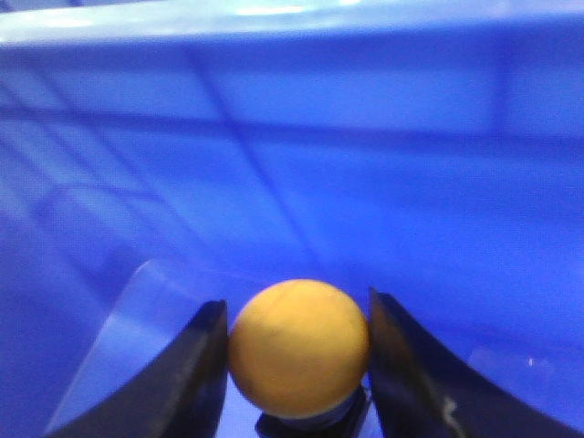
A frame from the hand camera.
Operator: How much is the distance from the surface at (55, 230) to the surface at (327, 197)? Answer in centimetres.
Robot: That's roughly 15.2 cm.
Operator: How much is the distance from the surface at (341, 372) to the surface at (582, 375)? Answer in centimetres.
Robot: That's roughly 12.6 cm.
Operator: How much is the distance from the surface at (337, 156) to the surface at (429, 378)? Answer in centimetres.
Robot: That's roughly 6.9 cm.
